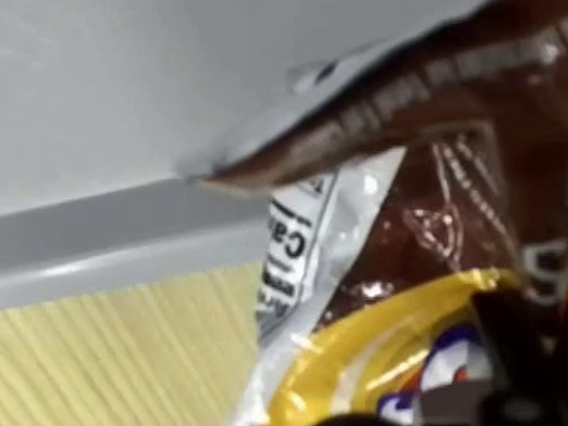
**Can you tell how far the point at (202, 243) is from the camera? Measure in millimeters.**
about 270 millimeters

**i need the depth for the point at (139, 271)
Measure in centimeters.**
about 27.7 centimeters

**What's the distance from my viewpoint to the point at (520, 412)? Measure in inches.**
about 4.6 inches

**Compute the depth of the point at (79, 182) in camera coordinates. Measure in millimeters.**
about 280 millimeters

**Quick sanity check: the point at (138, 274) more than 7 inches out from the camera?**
yep

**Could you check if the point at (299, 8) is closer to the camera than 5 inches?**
nope

